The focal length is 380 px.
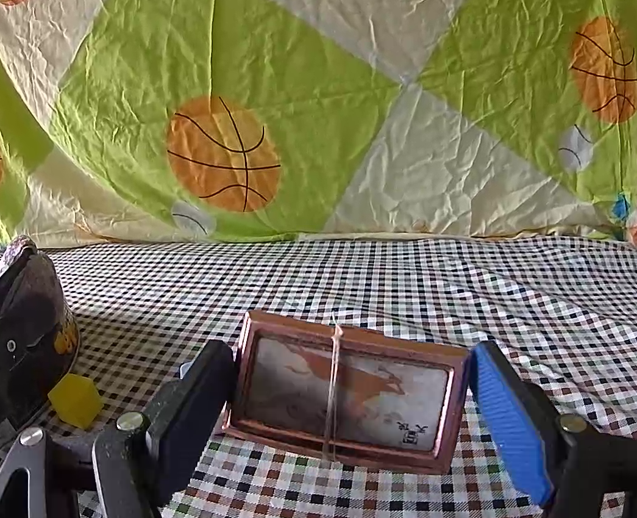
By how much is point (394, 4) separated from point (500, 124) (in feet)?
0.669

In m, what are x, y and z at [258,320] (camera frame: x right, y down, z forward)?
(-0.019, 0.019, 0.115)

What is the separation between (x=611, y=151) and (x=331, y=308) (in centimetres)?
45.3

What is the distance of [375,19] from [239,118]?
0.209 meters

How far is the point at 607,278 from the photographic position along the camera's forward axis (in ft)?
1.145

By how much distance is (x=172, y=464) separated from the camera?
2.74 inches

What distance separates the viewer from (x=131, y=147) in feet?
1.507

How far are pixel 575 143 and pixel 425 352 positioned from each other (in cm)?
48.2

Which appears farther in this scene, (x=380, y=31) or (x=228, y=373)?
(x=380, y=31)

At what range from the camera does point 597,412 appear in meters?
0.184

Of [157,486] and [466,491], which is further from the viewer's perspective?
[466,491]

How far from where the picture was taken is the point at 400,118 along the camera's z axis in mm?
430

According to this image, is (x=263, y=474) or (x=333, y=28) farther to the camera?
(x=333, y=28)

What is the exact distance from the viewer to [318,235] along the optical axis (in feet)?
1.676

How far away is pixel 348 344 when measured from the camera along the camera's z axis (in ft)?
0.358

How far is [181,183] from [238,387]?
1.415 feet

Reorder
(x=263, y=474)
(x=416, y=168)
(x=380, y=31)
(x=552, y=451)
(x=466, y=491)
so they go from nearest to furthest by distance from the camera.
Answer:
1. (x=552, y=451)
2. (x=466, y=491)
3. (x=263, y=474)
4. (x=380, y=31)
5. (x=416, y=168)

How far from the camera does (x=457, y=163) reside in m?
0.446

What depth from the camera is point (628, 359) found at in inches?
8.85

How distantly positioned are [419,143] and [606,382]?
345 mm

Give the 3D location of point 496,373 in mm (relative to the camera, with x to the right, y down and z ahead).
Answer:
(48, 32, 91)

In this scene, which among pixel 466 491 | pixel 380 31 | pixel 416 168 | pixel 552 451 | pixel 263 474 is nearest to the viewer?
pixel 552 451

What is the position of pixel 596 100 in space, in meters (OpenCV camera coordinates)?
(0.384, -0.220, 0.381)
